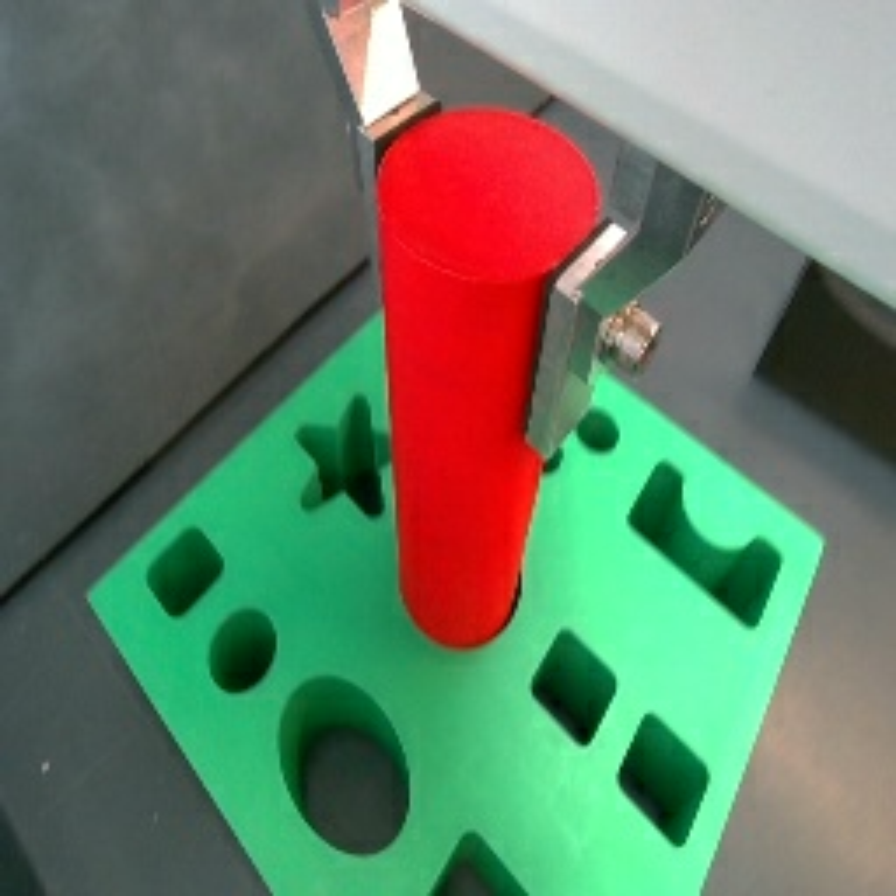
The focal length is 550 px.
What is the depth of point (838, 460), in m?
0.330
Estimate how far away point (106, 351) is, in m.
0.304
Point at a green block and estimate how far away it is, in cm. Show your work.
Pixel: (603, 740)
Endpoints: (155, 532), (751, 745)
Apparent size = √((751 - 155)² + (745 - 532)²) = 633 px
Actual size ≈ 25.3 cm
Distance from the camera = focal length × actual size / apparent size = 550 × 25.3 / 633 = 22.0 cm
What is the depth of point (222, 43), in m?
0.333
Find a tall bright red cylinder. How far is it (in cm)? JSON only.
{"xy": [481, 211], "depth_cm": 11.7}
